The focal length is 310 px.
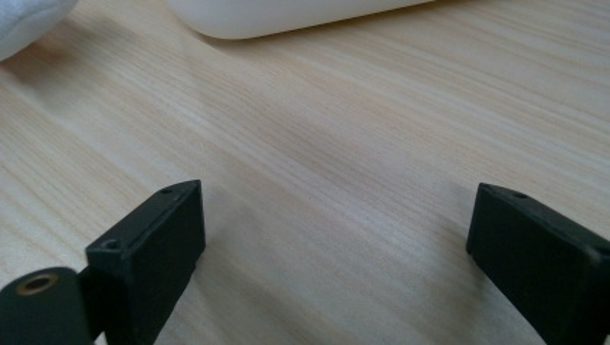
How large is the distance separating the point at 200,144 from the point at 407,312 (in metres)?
0.093

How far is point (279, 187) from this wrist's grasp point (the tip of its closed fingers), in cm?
1.8

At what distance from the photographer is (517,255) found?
0.071 meters

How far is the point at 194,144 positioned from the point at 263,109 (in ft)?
0.101

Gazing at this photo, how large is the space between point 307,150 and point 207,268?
0.054 m

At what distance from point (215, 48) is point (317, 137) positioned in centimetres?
7.0

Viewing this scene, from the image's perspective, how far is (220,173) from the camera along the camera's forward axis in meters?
0.115

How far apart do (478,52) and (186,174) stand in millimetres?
139

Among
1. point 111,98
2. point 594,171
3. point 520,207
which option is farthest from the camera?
point 111,98

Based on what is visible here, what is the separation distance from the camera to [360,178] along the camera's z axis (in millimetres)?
113

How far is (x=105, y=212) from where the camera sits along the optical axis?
0.110 meters

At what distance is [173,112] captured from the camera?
129 millimetres

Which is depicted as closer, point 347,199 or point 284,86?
point 347,199

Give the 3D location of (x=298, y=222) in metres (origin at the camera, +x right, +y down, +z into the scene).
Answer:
(-0.002, 0.017, 0.107)

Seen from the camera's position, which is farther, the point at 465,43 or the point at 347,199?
the point at 465,43

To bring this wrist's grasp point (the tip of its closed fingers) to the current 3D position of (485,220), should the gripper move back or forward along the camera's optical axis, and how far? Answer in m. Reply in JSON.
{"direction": "back", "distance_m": 0.031}

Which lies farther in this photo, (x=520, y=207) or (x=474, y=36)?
(x=474, y=36)

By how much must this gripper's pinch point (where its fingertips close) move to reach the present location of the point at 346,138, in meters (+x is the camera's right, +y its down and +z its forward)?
(0.007, -0.022, 0.009)

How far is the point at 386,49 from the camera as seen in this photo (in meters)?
0.144

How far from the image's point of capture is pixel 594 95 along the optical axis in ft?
0.426

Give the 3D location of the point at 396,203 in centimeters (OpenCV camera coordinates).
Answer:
(3.2, 1.1, 10.9)

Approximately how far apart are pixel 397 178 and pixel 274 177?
45 mm

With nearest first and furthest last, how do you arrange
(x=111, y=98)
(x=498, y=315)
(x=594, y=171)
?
(x=498, y=315) → (x=594, y=171) → (x=111, y=98)

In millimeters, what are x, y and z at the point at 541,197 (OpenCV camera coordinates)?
(84, 9, 110)

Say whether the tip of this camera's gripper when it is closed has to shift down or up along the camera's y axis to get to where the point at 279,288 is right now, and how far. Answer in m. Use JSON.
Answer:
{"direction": "down", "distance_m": 0.028}

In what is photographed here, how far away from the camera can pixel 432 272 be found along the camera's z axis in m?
0.099

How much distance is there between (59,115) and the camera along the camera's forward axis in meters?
0.131
